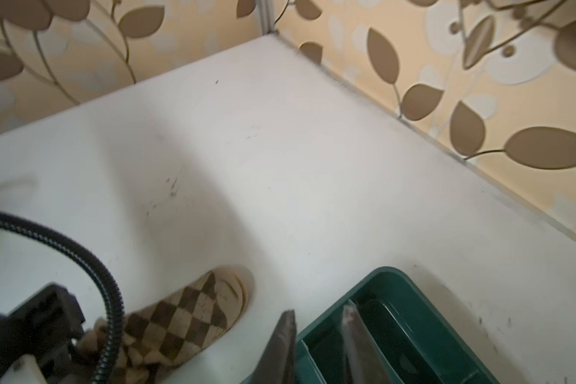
### To slide the tan argyle sock at (173, 328) toward the centre of the photo, which side of it should you push on, left or right?
Left

### Which vertical edge of the picture, right or left, is furthest from the tan argyle sock at (173, 328)?
Right

### Suppose someone pokes the green divided tray at (440, 377) so it slides left in the picture; does it go toward the centre or away from the centre of the frame?
Toward the centre

